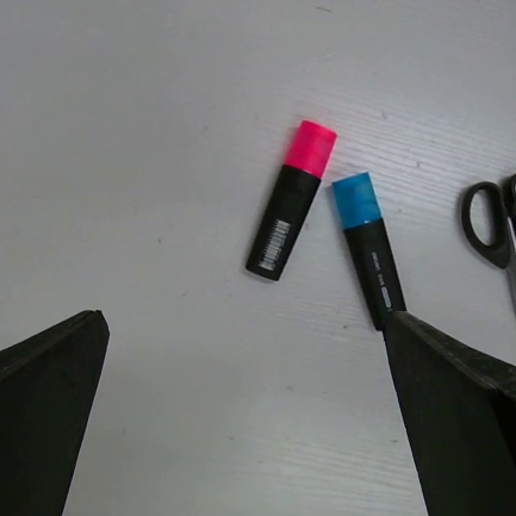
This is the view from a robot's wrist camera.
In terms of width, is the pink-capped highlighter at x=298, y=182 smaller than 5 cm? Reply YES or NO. YES
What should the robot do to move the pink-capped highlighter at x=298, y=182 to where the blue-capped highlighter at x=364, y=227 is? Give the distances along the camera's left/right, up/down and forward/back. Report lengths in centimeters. right: 4 cm, down: 3 cm and forward: 0 cm
